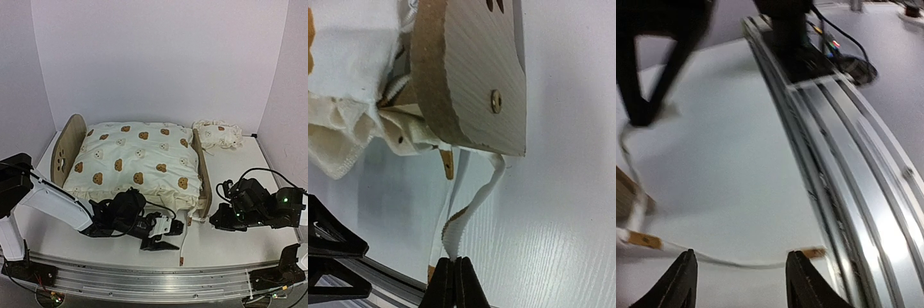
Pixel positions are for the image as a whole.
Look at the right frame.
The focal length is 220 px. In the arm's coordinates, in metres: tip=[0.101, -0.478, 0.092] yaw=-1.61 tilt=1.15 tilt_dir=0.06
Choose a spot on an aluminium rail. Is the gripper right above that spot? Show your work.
Aluminium rail: at (853, 159)
Going straight down, the gripper lands at: (766, 280)
Offset right in the picture ≈ 0.095 m
Offset up in the picture ≈ 0.102 m
Picture right, in the arm's axes = (cos(yaw), sin(yaw)) = (cos(-1.61), sin(-1.61)) = (-0.039, -0.999)
Picture up, in the arm's axes = (-sin(yaw), cos(yaw)) = (0.999, -0.039)
Move = offset right × picture right + offset up × picture up = 0.095 × (-0.039, -0.999) + 0.102 × (0.999, -0.039) = (0.098, -0.099) m
Target = tip + move = (0.101, -0.478) + (0.098, -0.099) = (0.199, -0.577) m
Length of the move = √(0.098² + (-0.099)²) = 0.139 m
Lined up (within 0.02 m)? 0.139 ≥ 0.02, so no
